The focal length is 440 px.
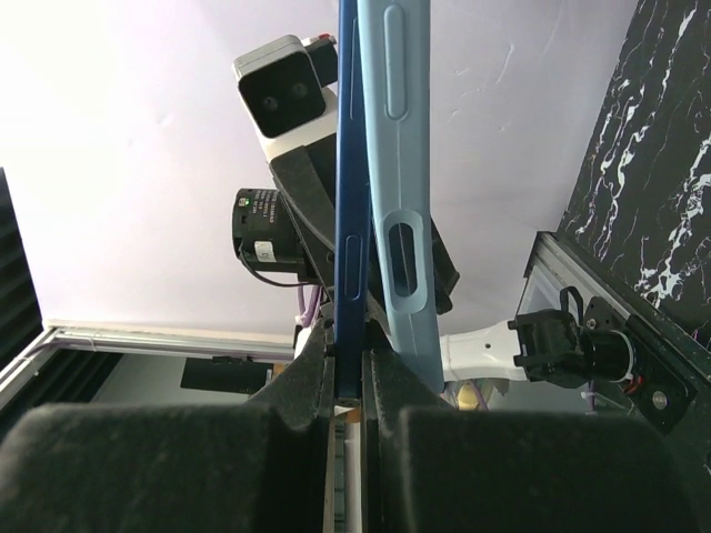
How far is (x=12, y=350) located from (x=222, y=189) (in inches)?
94.68

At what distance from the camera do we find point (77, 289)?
2.739ft

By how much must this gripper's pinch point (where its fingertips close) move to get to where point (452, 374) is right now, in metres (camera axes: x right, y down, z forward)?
(0.123, 0.111, 0.400)

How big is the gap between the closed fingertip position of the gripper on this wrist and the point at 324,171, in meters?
0.117

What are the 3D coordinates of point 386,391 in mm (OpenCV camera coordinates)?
(6, 24, 85)

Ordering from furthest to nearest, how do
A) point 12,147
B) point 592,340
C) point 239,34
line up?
point 12,147
point 239,34
point 592,340

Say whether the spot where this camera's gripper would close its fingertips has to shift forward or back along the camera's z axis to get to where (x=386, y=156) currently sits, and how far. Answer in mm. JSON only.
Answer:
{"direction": "back", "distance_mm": 62}

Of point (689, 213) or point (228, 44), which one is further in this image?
point (228, 44)

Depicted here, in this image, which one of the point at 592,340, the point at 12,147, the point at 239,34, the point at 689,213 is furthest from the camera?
the point at 12,147

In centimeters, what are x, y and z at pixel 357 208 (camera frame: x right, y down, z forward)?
(0.0, -1.4, 10.1)

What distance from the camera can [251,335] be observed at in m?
0.879

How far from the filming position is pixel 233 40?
64.2cm

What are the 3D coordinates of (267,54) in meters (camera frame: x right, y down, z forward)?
(-0.048, -0.116, 0.232)

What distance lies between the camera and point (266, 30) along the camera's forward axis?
2.091 feet

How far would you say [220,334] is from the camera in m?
0.879

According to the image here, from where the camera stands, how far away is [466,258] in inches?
32.21

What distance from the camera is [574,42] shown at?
649 mm

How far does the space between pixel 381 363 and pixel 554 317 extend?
482 mm

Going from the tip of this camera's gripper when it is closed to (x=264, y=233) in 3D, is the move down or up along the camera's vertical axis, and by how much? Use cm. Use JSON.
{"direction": "up", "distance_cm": 4.7}

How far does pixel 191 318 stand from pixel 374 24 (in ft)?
2.845

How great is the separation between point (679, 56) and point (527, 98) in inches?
8.38

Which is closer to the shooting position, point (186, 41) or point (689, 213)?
point (689, 213)

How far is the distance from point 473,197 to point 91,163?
2.140ft

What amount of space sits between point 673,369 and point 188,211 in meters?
0.737

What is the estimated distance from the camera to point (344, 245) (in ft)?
0.343

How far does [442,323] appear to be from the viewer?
2.899ft
